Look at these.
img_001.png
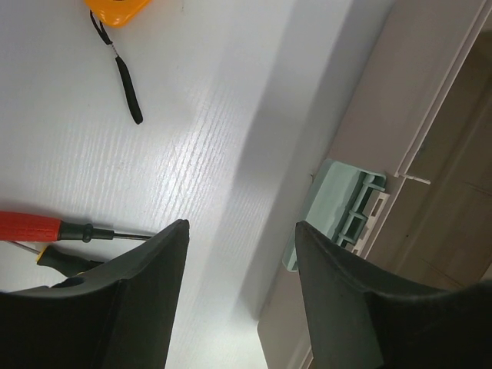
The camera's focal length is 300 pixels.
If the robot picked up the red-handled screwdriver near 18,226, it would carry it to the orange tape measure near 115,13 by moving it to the right in the frame.
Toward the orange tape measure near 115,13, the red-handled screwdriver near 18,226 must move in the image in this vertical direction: up.
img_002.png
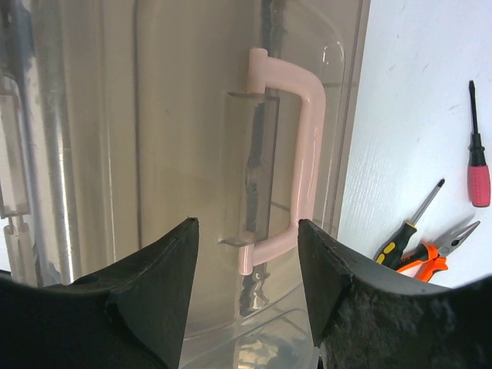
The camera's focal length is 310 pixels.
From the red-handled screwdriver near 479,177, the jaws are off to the left as seen in the photo.
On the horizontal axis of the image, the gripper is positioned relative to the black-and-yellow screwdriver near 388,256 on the left.
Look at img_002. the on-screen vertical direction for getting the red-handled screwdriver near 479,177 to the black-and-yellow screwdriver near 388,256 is down
